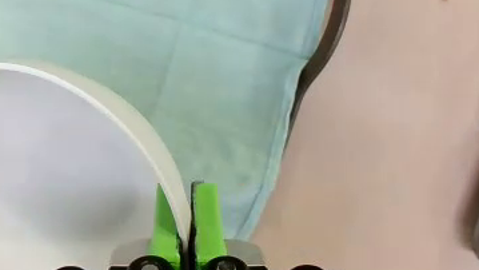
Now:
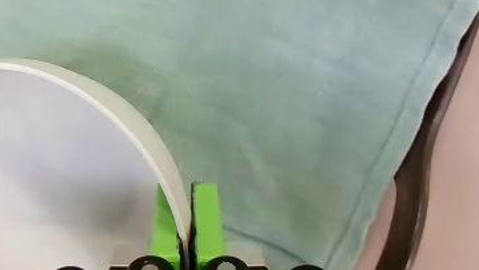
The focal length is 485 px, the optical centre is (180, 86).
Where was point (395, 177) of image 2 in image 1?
out of view
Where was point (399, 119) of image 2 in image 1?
out of view
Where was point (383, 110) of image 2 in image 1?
out of view
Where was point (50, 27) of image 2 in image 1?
out of view
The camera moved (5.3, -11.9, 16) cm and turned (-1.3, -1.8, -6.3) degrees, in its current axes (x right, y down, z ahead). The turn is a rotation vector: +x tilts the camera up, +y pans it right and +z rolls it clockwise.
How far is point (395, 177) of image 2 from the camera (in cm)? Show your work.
In image 1: out of view, so can't triangulate
Estimated depth ≈ 16.4 cm
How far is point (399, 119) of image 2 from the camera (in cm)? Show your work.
In image 1: out of view, so can't triangulate
Estimated depth ≈ 16.4 cm
